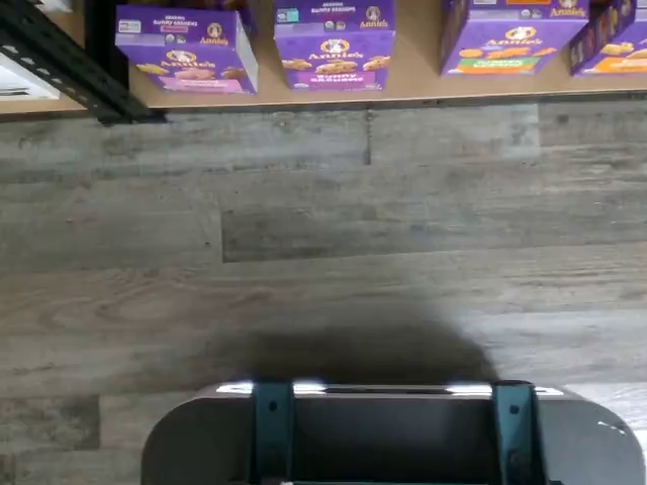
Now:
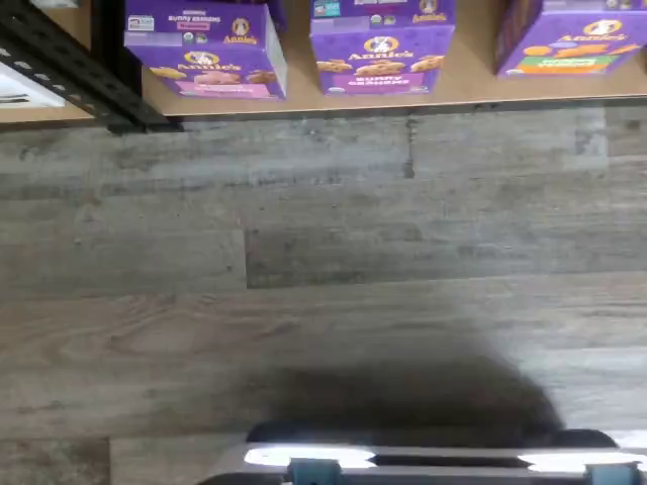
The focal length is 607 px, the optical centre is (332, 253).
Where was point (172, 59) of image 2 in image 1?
[156, 57]
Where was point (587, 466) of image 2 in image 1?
[493, 387]
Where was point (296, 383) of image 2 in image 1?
[267, 346]
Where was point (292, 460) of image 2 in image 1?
[255, 387]
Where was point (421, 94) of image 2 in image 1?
[375, 90]
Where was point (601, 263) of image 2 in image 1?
[533, 239]
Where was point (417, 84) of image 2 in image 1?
[370, 81]
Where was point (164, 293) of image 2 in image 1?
[148, 267]
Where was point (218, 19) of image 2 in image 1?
[196, 23]
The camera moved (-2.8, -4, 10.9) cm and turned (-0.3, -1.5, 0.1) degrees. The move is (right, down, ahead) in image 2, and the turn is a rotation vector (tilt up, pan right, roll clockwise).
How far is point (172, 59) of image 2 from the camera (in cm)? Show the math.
Match in image 1: (156, 57)
Lens distortion: small
With the camera's turn undone = (156, 57) rotated by (0.3, 1.5, -0.1) degrees = (172, 55)
Shift in y = 55 - 59 = -4 px, too small to triangulate
Depth ~ 62.7 cm
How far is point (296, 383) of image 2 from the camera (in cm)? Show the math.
Match in image 1: (267, 346)
Lens distortion: small
With the camera's turn undone = (267, 346) rotated by (0.3, 1.5, -0.1) degrees = (283, 343)
Shift in y = 343 - 383 = -40 px
Pixels from centre = 343 - 253 = 90 px
Depth = (focal length * move down - pixels from centre * move ahead) / shift = (607 * (-4) - 90 * 10.9) / (-40) = (-2428 - 981) / (-40) = -3409 / (-40) = 85.2 cm
